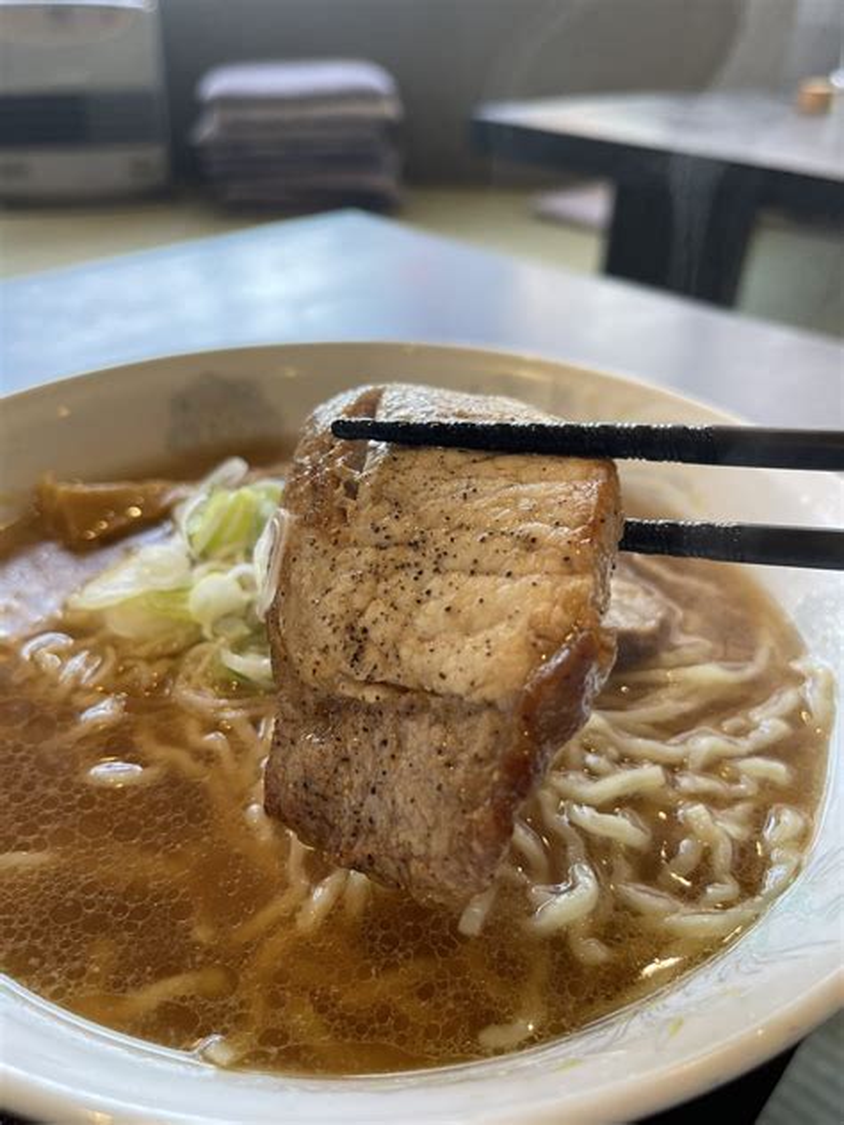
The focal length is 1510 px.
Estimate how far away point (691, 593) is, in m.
0.374
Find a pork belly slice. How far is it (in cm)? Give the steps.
Location: (433, 638)
Opposite edges: (394, 883), (469, 396)
Apparent size = √((469 - 394)² + (883 - 396)²) = 493 px
Physical size ≈ 8.8 cm
Distance = focal length · physical size / apparent size = 1510 · 8.8 / 493 = 27.0 cm
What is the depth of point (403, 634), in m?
0.266
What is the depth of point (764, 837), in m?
0.298
